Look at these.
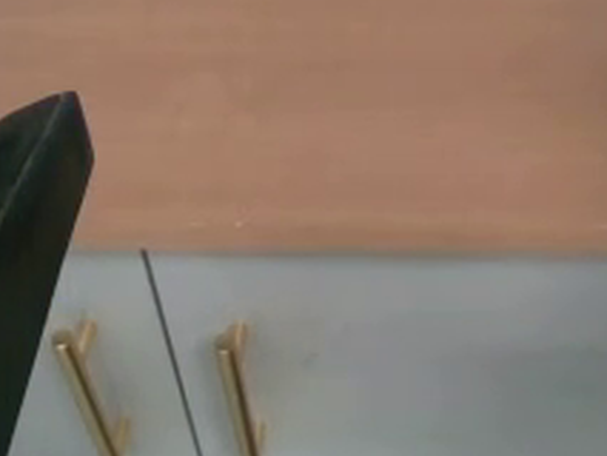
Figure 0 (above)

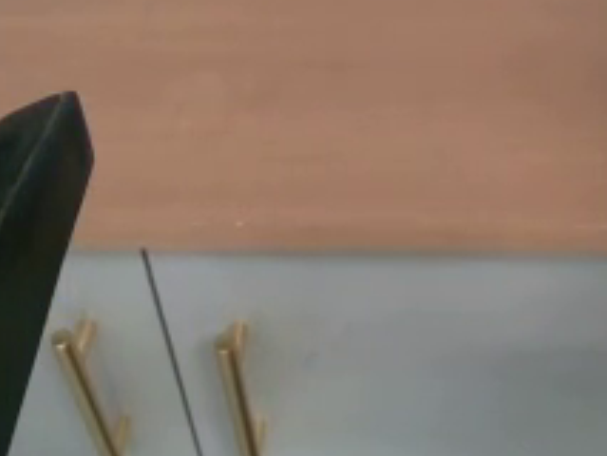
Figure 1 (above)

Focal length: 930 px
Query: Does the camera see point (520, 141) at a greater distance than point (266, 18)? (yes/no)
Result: No.
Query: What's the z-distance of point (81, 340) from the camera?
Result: The depth is 47.5 centimeters.
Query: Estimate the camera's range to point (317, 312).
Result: Looks like 45.0 centimeters.
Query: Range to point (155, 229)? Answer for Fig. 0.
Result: Approximately 41.8 centimeters.
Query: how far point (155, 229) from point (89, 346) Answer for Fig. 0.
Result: Approximately 9.7 centimeters.
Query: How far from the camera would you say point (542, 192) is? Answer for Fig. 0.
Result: Somewhere near 41.9 centimeters.
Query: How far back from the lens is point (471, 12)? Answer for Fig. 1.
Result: Close to 51.4 centimeters.
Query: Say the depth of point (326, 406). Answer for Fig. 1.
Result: Roughly 53.2 centimeters from the viewpoint.
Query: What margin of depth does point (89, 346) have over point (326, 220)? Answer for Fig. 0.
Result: Point (89, 346) is 6.7 centimeters farther back.
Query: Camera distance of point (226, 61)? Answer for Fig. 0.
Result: It's about 49.6 centimeters away.
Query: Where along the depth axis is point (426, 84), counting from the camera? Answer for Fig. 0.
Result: 47.5 centimeters from the camera.
